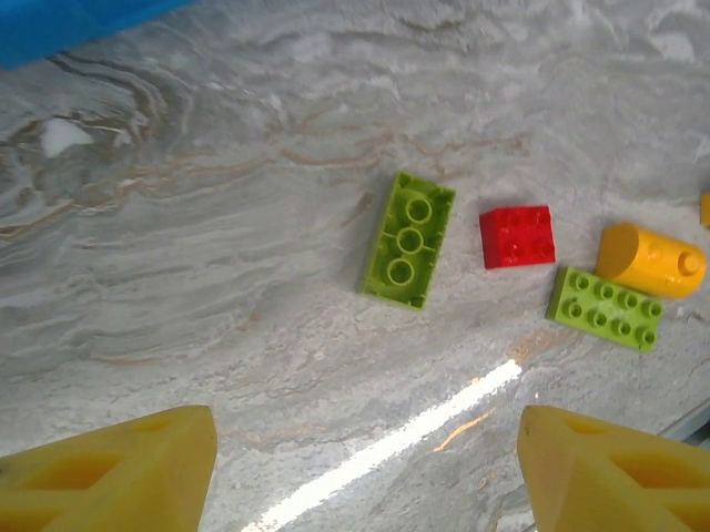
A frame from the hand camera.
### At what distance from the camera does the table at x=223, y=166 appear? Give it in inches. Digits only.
8.7

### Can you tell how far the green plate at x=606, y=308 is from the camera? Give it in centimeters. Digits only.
24.2

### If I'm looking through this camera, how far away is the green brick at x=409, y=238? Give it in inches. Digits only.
8.7

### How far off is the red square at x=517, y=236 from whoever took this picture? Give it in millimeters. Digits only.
227

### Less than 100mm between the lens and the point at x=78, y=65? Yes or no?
no

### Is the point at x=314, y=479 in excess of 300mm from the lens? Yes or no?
no

